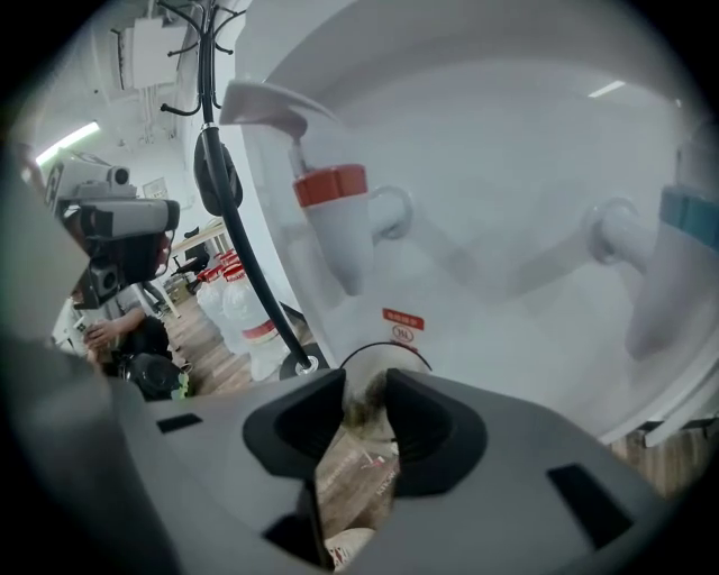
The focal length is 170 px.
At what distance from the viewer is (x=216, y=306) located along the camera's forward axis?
72.0cm

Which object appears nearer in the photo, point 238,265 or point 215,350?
point 238,265

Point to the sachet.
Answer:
(357, 471)

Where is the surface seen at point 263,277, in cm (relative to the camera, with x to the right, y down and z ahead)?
(-31.6, -2.1, 50.4)

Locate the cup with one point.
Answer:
(388, 348)

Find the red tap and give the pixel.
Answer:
[335,212]

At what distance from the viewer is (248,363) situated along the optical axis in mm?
802

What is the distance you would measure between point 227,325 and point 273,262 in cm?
42.3

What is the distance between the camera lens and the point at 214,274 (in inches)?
28.50

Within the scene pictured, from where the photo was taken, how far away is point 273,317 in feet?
1.788

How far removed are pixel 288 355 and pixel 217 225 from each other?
130.1 centimetres

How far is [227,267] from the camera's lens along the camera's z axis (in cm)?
69.3

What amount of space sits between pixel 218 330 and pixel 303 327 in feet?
2.790

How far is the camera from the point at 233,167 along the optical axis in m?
0.389

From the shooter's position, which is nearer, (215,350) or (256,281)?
(256,281)

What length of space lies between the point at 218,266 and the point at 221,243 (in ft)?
2.428

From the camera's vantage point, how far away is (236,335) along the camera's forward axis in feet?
2.495

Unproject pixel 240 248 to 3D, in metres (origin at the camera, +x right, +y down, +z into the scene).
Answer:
(-0.358, -0.106, 0.438)

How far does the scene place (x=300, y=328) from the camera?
957 millimetres

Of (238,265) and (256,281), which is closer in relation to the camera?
(256,281)
